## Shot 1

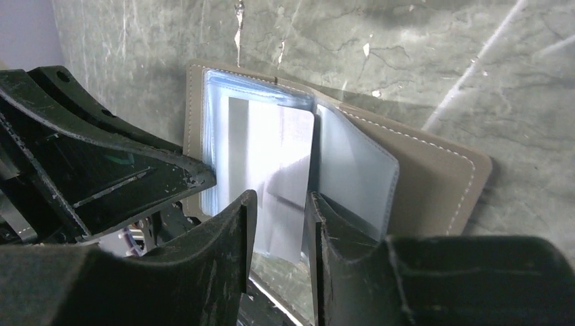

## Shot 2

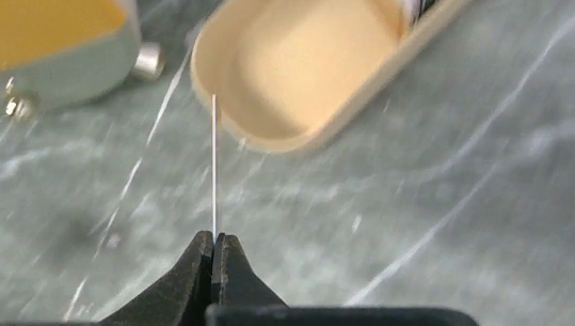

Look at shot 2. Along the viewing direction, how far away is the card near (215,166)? 0.319 m
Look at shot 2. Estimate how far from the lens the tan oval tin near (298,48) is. 0.312 m
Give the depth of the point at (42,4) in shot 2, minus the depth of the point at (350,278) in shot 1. 0.161 m
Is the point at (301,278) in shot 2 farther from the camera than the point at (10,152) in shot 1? yes
